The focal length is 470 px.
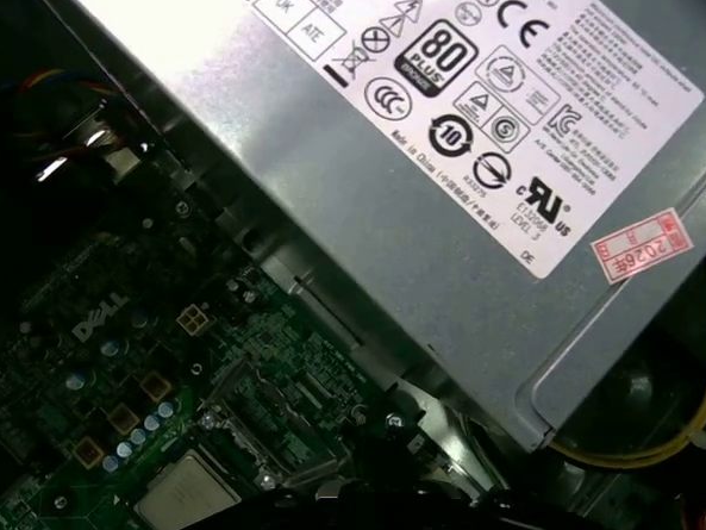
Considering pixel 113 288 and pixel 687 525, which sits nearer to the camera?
pixel 687 525

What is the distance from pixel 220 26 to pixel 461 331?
60mm

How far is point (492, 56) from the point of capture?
0.075 m

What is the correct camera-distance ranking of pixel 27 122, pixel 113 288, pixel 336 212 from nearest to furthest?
pixel 336 212 < pixel 27 122 < pixel 113 288

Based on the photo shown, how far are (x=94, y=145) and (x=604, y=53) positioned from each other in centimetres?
17.6

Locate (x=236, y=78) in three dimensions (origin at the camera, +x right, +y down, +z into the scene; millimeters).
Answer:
(-18, -29, 73)

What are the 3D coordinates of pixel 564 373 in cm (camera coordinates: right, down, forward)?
(3.1, 1.6, 6.8)

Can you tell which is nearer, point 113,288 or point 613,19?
point 613,19

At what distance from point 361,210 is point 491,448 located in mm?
170

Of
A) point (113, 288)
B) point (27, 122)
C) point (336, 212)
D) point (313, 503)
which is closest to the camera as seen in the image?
point (336, 212)

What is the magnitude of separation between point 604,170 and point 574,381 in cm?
3.3

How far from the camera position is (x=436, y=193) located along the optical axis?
7.1 cm

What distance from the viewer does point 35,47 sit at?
13.5 cm

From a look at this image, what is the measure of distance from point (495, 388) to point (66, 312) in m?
0.199

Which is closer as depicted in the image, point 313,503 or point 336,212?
point 336,212

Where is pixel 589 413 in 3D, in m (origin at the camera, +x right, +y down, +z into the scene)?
(0.111, 0.070, 0.218)

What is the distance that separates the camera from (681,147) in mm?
74

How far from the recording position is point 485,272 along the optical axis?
0.228ft

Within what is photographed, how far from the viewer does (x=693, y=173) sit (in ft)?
0.241

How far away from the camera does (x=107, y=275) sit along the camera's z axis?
0.678 feet

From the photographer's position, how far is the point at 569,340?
0.069m

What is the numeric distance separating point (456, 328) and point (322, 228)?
0.024 m

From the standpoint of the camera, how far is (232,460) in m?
0.195
